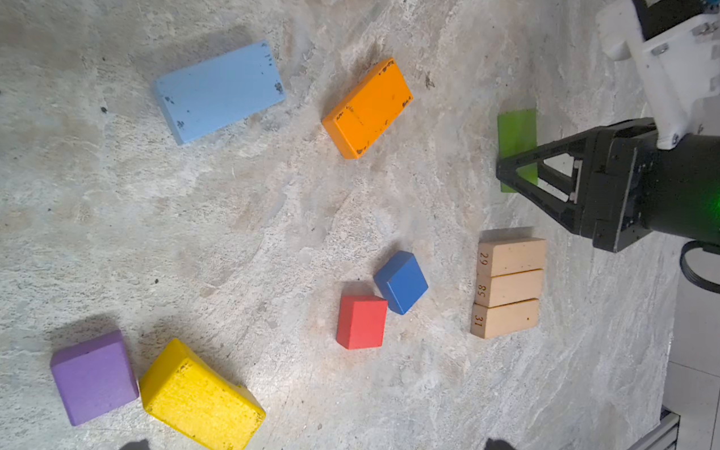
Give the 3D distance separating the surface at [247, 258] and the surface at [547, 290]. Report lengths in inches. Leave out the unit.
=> 12.6
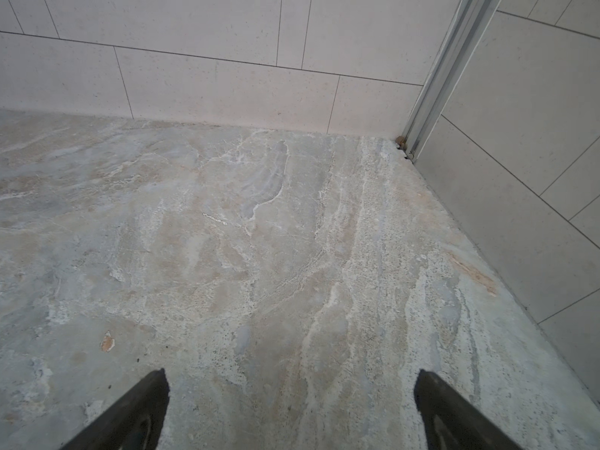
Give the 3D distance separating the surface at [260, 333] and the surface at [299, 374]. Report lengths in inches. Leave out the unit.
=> 1.5
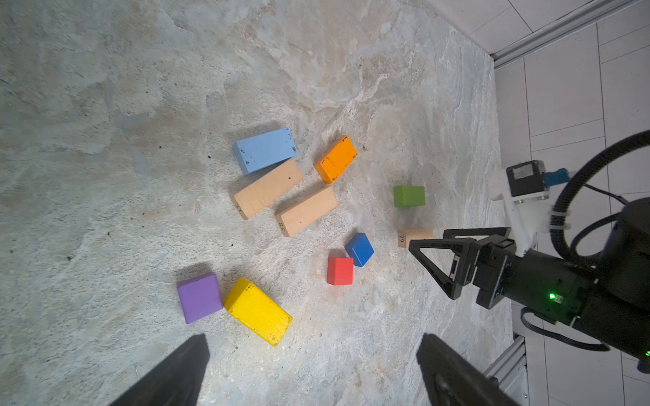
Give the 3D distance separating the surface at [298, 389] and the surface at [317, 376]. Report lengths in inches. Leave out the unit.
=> 1.0
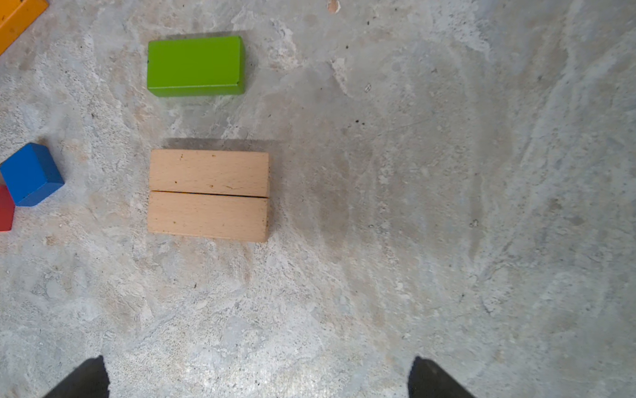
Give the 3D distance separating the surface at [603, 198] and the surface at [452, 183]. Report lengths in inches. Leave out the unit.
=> 3.0
